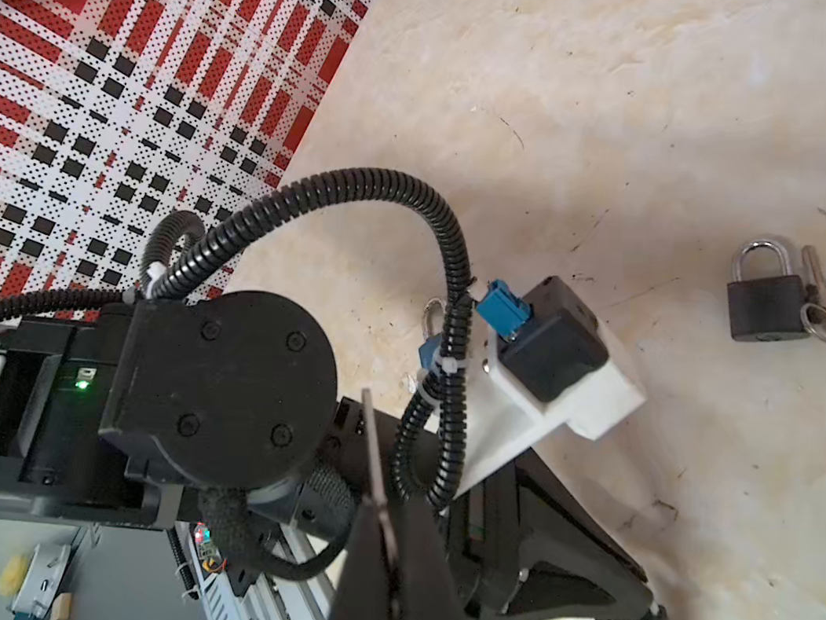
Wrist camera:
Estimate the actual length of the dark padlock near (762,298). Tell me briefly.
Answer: Roughly 6 centimeters at its longest.
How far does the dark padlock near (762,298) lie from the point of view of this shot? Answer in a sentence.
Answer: The dark padlock near (762,298) sits about 27 centimeters away.
